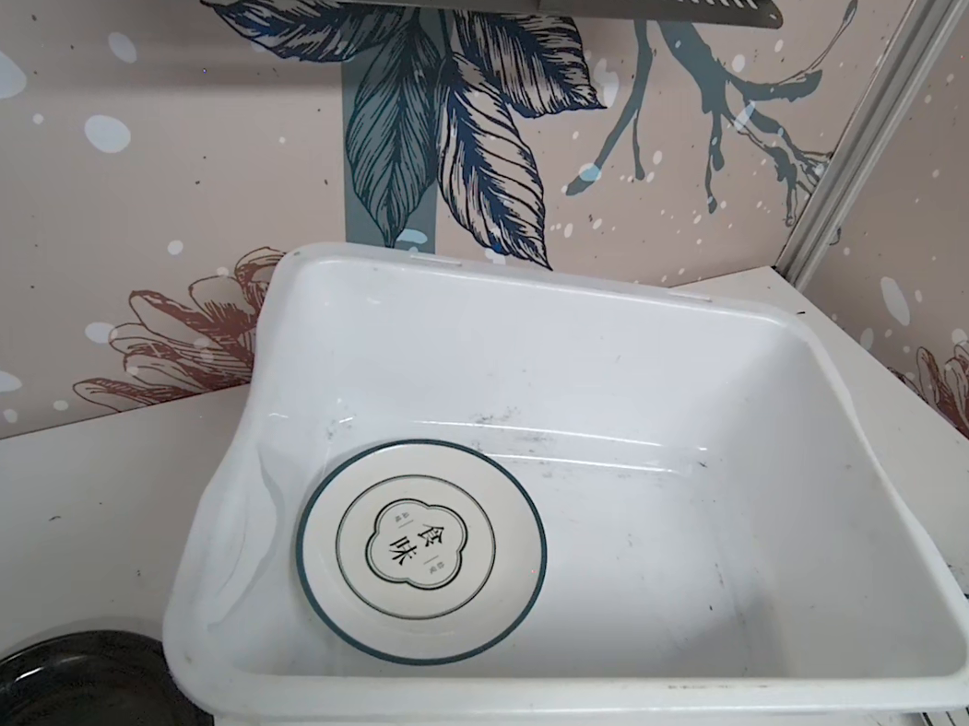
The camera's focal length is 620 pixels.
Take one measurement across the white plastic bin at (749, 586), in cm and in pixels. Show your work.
True size ≈ 41.7 cm
Opposite edges: (203, 498), (898, 498)
Size in pixels = 898 - 203 = 695 px
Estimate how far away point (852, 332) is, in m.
0.880
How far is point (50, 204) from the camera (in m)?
0.399
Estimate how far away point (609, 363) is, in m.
0.541
